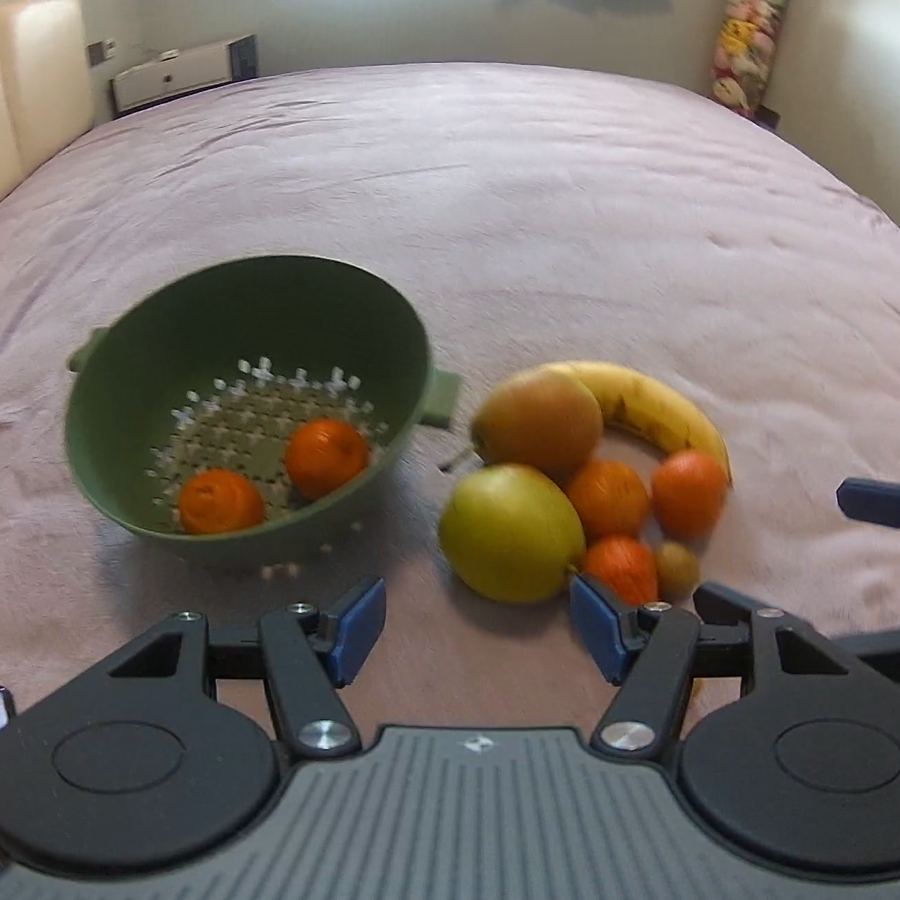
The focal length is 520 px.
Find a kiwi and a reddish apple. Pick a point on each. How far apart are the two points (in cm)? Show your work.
Kiwi: pixel (678, 566), depth ≈ 24.6 cm
Reddish apple: pixel (541, 423), depth ≈ 25.4 cm
Gap in the image plane ≈ 10.1 cm
Depth gap = 25.4 − 24.6 = 0.8 cm
Total distance = √(gap in the image plane² + depth gap²) = √(10.1² + 0.8²) = 10.1 cm
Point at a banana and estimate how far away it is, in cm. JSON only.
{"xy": [655, 409], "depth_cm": 30.2}
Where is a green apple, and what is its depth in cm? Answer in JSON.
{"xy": [510, 534], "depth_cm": 22.5}
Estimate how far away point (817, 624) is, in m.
0.241
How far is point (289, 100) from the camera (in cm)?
87.3
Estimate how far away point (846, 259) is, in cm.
53.9
